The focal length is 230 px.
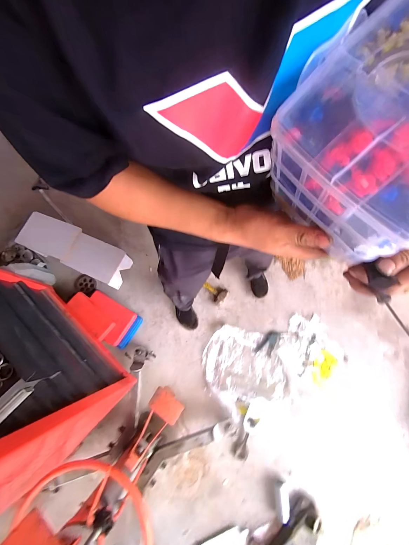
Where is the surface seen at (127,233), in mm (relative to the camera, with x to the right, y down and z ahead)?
(-470, -237, 1412)

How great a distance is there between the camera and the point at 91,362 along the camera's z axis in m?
0.925

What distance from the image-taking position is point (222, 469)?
43.53 inches

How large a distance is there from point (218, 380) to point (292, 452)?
0.467 metres

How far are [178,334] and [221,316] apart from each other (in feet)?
0.865

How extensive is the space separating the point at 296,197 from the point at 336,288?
127.7cm

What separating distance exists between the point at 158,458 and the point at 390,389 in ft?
3.869

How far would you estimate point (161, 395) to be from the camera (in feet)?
2.715

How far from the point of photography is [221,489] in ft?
3.563

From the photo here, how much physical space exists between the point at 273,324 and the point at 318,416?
477 mm

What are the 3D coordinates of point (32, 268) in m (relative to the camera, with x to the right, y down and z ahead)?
(-0.847, -0.020, 1.138)

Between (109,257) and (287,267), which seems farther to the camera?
(287,267)

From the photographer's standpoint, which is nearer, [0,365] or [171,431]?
[0,365]

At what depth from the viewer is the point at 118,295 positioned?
1.376m

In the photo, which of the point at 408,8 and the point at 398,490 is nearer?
the point at 408,8

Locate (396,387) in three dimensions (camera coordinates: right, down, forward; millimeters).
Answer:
(977, 587, 1178)

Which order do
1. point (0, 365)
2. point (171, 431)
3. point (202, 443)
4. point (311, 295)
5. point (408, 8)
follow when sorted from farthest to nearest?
point (311, 295) > point (171, 431) > point (202, 443) > point (0, 365) > point (408, 8)

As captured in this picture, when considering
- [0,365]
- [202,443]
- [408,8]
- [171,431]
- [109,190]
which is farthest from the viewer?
[171,431]

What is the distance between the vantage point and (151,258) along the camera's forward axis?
1.404 metres

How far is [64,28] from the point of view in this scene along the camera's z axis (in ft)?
0.461

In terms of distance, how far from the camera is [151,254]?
4.598ft

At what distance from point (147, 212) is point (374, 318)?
1405mm

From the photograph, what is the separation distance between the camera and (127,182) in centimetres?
30.8
